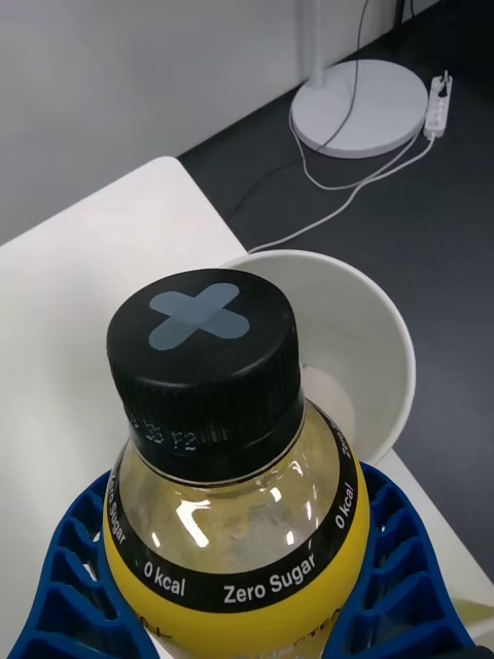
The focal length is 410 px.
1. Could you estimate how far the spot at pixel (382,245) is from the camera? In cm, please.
The depth of the spot at pixel (382,245) is 149 centimetres.
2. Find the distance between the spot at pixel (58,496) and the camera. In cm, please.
The distance between the lens and the spot at pixel (58,496) is 54 centimetres.
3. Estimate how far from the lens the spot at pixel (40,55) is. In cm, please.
The camera sees the spot at pixel (40,55) at a depth of 129 centimetres.
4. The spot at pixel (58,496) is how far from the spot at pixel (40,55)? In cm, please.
Measured point to point, the spot at pixel (40,55) and the spot at pixel (58,496) are 141 centimetres apart.
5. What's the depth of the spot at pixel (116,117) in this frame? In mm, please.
The spot at pixel (116,117) has a depth from the camera of 1576 millimetres.
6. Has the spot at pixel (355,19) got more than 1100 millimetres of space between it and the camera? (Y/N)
Y
